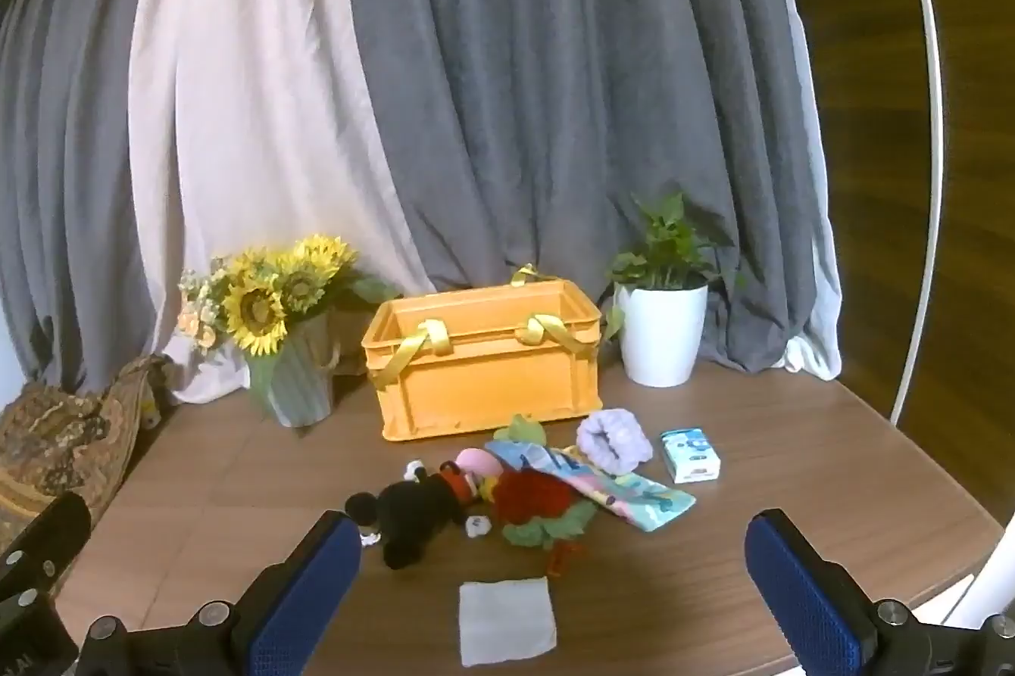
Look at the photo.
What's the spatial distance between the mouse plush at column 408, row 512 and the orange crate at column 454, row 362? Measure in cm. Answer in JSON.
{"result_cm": 19.8}
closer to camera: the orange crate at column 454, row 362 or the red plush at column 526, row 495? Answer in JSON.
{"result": "red plush"}
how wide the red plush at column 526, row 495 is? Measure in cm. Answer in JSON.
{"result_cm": 4.3}
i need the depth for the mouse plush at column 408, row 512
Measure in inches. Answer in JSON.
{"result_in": 16.1}
